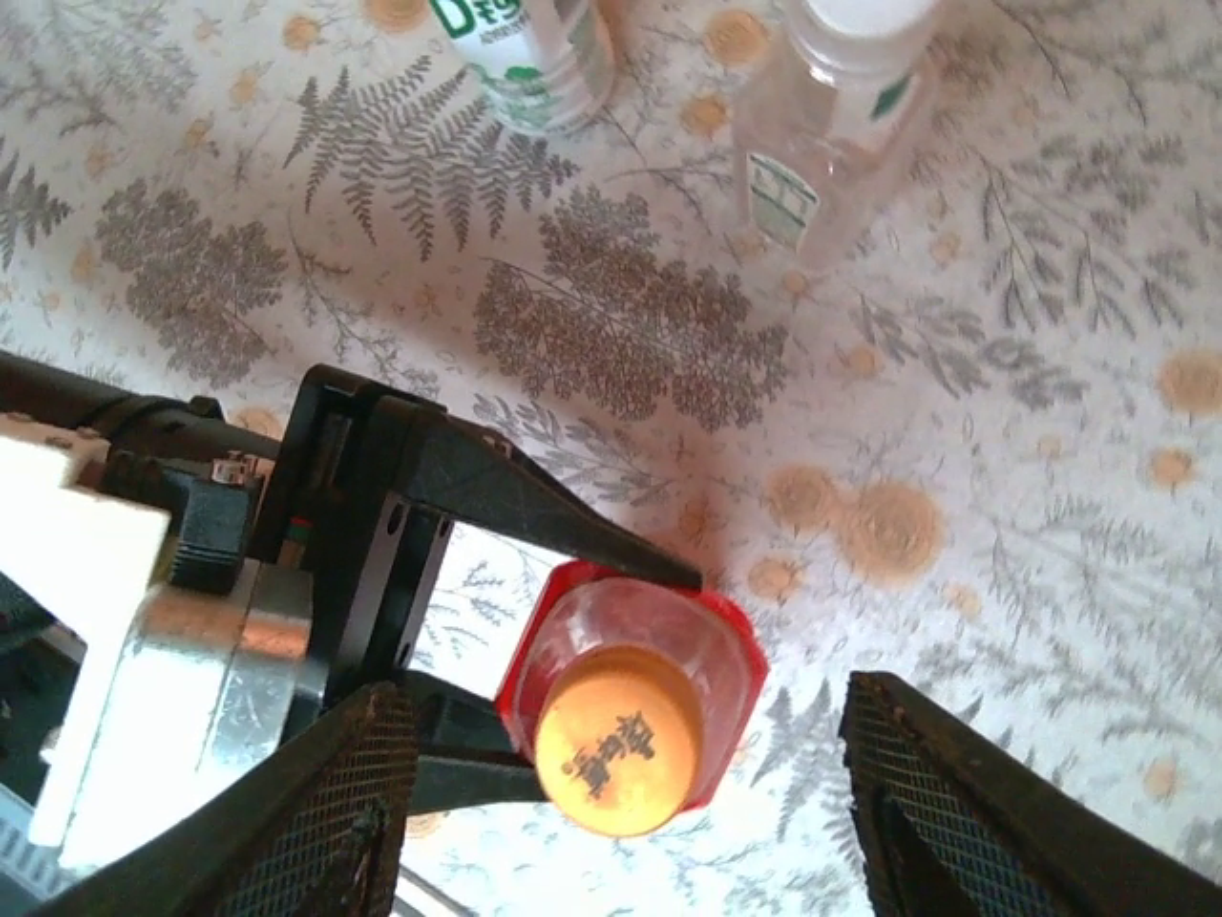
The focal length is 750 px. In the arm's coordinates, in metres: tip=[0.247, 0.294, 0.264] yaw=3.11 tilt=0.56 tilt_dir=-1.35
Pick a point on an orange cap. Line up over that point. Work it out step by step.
Orange cap: at (615, 740)
Going straight down, the gripper lands at: (660, 661)
Offset right in the image: about -0.008 m
Offset up in the image: about -0.012 m
Image right, in the arm's axes = (cos(yaw), sin(yaw)) = (cos(3.11), sin(3.11)) = (-1.000, 0.032)
Image up, in the arm's axes = (-sin(yaw), cos(yaw)) = (-0.032, -1.000)
Move = offset right * image right + offset up * image up = -0.008 * (-1.000, 0.032) + (-0.012) * (-0.032, -1.000) = (0.008, 0.012) m
Goal = tip + move = (0.247, 0.294) + (0.008, 0.012) = (0.255, 0.306) m
Length of the move = sqrt(0.008^2 + 0.012^2) = 0.014 m
Lined up before moving (within 0.02 m)? 0.014 < 0.02, so yes
